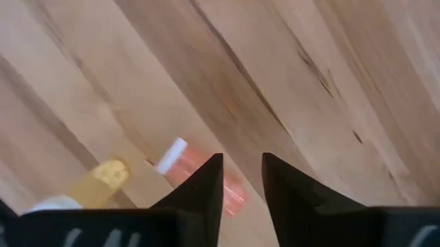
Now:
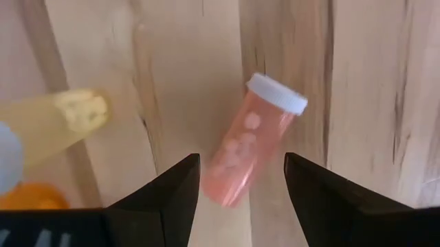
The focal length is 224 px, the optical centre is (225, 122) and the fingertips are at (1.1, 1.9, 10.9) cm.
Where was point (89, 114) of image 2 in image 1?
[114, 174]
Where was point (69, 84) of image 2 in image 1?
[98, 161]
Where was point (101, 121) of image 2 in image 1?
[124, 174]
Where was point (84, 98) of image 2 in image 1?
[108, 166]
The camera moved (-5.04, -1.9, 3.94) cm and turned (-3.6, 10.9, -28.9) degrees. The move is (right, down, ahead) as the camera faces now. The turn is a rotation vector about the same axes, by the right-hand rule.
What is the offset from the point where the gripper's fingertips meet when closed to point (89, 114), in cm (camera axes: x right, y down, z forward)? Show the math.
In image 1: (114, 174)
Lens distortion: small
Without the rotation = (114, 174) rotated by (3.6, -10.9, 28.9) degrees = (47, 87)
Shift in x = 47 − 89 = -42 px
Pixels from centre = 47 − 225 = -178 px
Depth = (focal length × move right − pixels from centre × move ahead) / shift = (224 × (-5.04) − (-178) × 3.94) / (-42) = (-1128.96 − (-701.32)) / (-42) = -427.64 / (-42) = 10.2 cm
Right of the camera = (x − centre x) × depth / focal length = (89 − 225) × 10.2 / 224 = -6.2 cm
Down from the camera = (y − centre y) × depth / focal length = (114 − 122) × 10.2 / 224 = -0.4 cm
Offset = (right, down, depth) − fingertips = (-6.2, -0.4, 10.2) − (1.1, 1.9, 10.9) = (-7.3, -2.3, -0.7) cm
Would closing now pinch that exact spot? no
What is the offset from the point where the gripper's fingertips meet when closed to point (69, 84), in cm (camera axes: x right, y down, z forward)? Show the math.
In image 1: (98, 161)
Lens distortion: small
Without the rotation = (98, 161) rotated by (3.6, -10.9, 28.9) degrees = (36, 65)
Shift in x = 36 − 69 = -33 px
Pixels from centre = 36 − 225 = -189 px
Depth = (focal length × move right − pixels from centre × move ahead) / shift = (224 × (-5.04) − (-189) × 3.94) / (-33) = (-1128.96 − (-744.66)) / (-33) = -384.3 / (-33) = 11.6 cm
Right of the camera = (x − centre x) × depth / focal length = (69 − 225) × 11.6 / 224 = -8.1 cm
Down from the camera = (y − centre y) × depth / focal length = (84 − 122) × 11.6 / 224 = -2.0 cm
Offset = (right, down, depth) − fingertips = (-8.1, -2.0, 11.6) − (1.1, 1.9, 10.9) = (-9.2, -3.9, 0.7) cm
Would closing now pinch that exact spot? no
